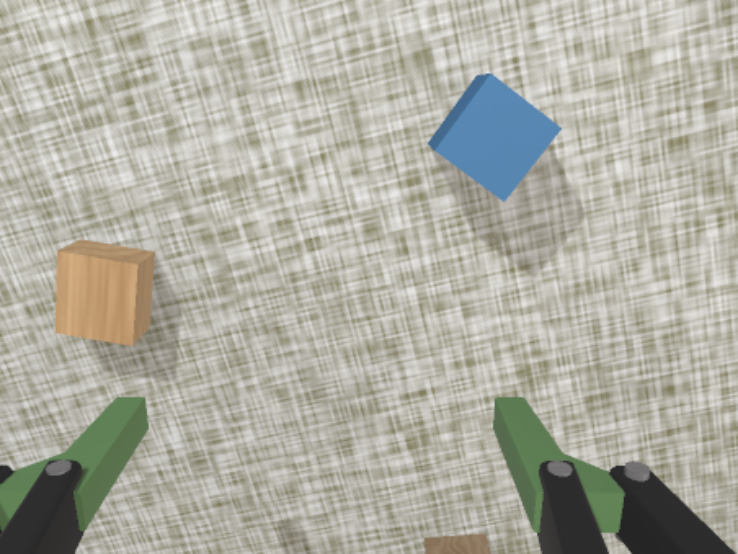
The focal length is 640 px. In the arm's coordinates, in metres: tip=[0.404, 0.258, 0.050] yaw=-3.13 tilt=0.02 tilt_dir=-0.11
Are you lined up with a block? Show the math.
Block: pixel (103, 291)
Going straight down, the gripper lands at: (333, 332)
Error right in the image ~ -0.070 m
Error up in the image ~ 0.020 m
Image right, in the arm's axes = (cos(yaw), sin(yaw)) = (cos(-3.13), sin(-3.13)) = (-1.000, -0.012)
Image up, in the arm's axes = (-sin(yaw), cos(yaw)) = (0.012, -1.000)
Move = error right * image right + error up * image up = -0.070 * (-1.000, -0.012) + 0.020 * (0.012, -1.000) = (0.070, -0.019) m
New position = tip + move = (0.404, 0.258) + (0.070, -0.019) = (0.474, 0.239) m
Distance to move = sqrt(0.070**2 + (-0.019)**2) = 0.073 m
Lined up (within 0.02 m)? 0.073 >= 0.02, so no
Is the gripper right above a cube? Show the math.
Cube: pixel (493, 134)
Going straight down, the gripper lands at: (333, 332)
Error right in the image ~ 0.045 m
Error up in the image ~ 0.066 m
Image right, in the arm's axes = (cos(yaw), sin(yaw)) = (cos(-3.13), sin(-3.13)) = (-1.000, -0.012)
Image up, in the arm's axes = (-sin(yaw), cos(yaw)) = (0.012, -1.000)
Move = error right * image right + error up * image up = 0.045 * (-1.000, -0.012) + 0.066 * (0.012, -1.000) = (-0.044, -0.067) m
New position = tip + move = (0.404, 0.258) + (-0.044, -0.067) = (0.360, 0.191) m
Distance to move = sqrt((-0.044)**2 + (-0.067)**2) = 0.080 m
Lined up (within 0.02 m)? 0.080 >= 0.02, so no
